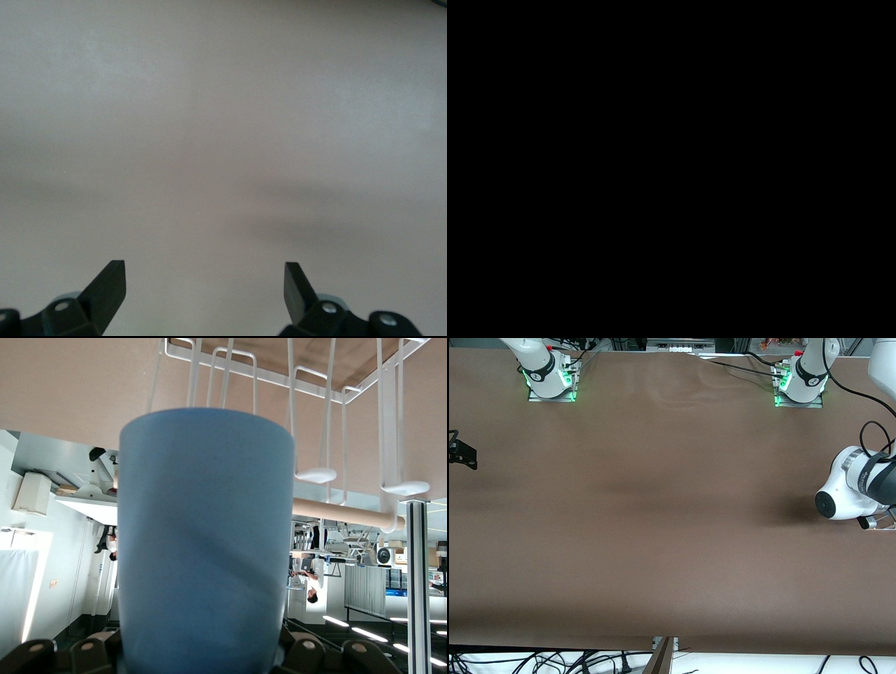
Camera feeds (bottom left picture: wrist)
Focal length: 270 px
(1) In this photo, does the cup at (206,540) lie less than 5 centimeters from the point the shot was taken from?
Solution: No.
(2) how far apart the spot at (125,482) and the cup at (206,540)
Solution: I get 3.4 centimeters.
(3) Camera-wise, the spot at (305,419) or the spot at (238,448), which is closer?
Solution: It looks like the spot at (238,448) is nearer.
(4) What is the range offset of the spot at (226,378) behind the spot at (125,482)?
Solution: Something like 18.8 centimeters.
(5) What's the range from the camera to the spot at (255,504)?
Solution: I'd say 8.5 centimeters.
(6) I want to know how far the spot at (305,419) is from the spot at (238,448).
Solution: Roughly 35.6 centimeters.
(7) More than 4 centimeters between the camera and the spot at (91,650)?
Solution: Yes.
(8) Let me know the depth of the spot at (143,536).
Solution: Close to 8.4 centimeters.
